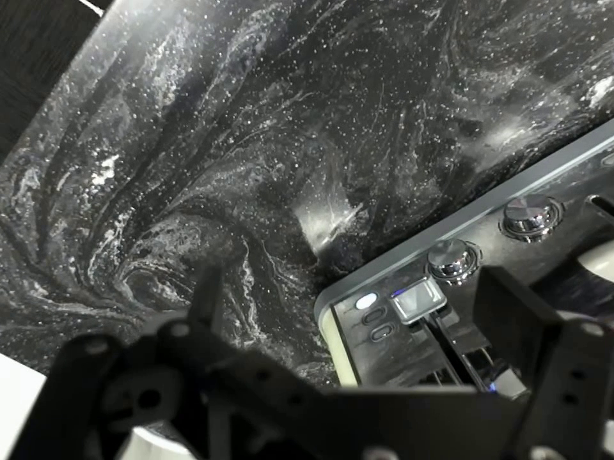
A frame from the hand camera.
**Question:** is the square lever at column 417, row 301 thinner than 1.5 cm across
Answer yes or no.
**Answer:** No.

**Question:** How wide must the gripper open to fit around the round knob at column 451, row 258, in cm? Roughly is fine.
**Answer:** Approx. 3 cm.

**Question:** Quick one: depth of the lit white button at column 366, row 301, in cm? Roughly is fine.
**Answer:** Approx. 35 cm.

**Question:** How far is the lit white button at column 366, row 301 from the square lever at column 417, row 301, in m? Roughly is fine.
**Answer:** Approx. 0.05 m.

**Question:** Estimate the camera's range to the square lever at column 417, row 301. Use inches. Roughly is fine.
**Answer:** Approx. 12 in.

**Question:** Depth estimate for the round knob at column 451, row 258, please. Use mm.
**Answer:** Approx. 313 mm.

